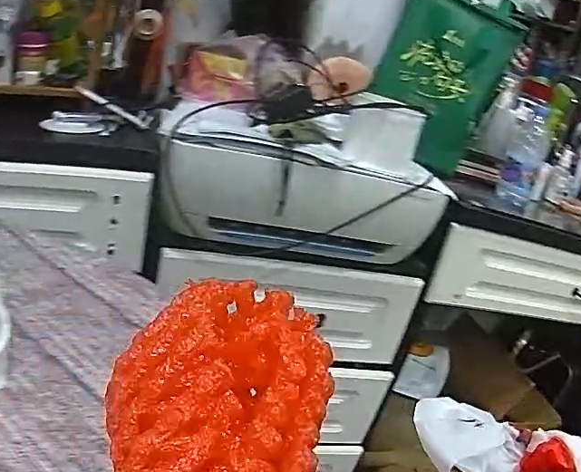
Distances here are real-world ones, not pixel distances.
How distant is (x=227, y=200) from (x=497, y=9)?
586 millimetres

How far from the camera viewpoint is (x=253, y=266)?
0.82 metres

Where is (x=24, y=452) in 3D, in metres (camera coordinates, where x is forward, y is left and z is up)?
(0.260, 0.144, -0.114)

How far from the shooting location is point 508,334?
148.8cm

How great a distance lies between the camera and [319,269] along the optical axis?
84.9 centimetres

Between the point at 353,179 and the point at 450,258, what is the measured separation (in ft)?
0.88

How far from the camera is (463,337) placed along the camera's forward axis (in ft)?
4.44

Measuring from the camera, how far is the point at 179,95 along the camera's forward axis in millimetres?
902

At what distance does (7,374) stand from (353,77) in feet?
3.00

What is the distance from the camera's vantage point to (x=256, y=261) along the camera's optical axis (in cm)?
81.5

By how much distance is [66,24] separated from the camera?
0.88 meters

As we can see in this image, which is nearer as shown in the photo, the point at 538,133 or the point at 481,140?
the point at 538,133

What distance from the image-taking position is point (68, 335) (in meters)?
0.37

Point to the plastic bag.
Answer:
(486, 445)

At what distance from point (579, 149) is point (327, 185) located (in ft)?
2.77

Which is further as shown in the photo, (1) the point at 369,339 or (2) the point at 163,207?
(1) the point at 369,339

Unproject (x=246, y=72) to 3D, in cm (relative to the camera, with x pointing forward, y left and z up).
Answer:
(85.6, 6.2, 26.1)

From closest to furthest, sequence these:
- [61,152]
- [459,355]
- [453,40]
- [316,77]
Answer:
[61,152] < [453,40] < [316,77] < [459,355]
